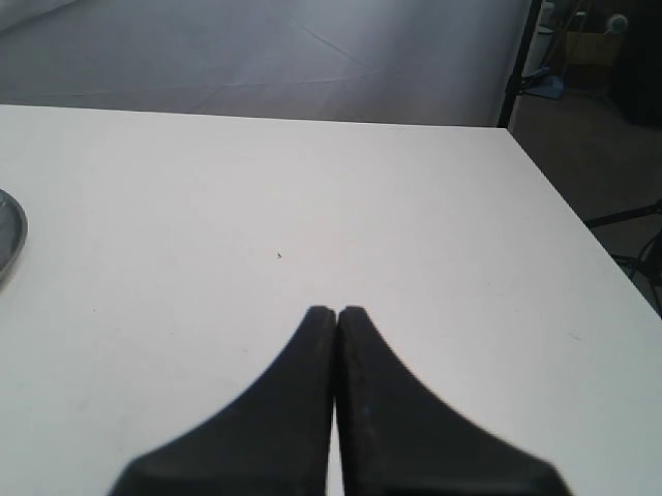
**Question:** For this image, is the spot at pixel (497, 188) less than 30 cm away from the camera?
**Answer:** No

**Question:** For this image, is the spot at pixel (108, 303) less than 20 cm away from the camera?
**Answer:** No

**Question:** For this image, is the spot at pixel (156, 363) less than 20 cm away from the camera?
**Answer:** No

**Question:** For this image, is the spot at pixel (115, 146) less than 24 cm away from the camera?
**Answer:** No

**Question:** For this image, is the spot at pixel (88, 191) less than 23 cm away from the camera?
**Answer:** No

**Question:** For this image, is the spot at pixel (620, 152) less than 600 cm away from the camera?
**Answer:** Yes

